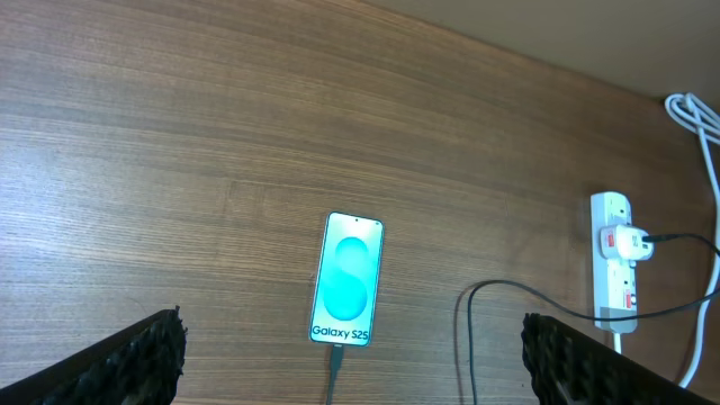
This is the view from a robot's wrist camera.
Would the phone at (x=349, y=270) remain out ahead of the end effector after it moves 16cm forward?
yes
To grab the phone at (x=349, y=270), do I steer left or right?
left
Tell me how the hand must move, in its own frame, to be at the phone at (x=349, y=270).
1.3cm left, 18.4cm down and 27.5cm forward
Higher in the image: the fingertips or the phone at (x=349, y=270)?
the phone at (x=349, y=270)
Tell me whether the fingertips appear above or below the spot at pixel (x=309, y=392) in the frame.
above
